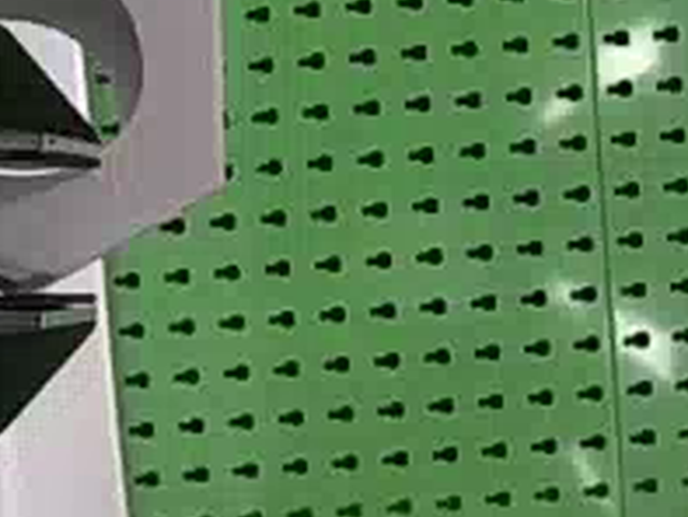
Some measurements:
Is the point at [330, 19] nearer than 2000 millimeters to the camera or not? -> Yes
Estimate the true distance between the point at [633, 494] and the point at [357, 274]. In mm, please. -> Approx. 359 millimeters
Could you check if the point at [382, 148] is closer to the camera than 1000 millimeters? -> Yes
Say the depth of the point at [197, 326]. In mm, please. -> Approx. 770 millimeters
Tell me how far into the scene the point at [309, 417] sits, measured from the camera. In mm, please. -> Approx. 769 millimeters
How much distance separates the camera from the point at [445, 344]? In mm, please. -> Approx. 756 millimeters
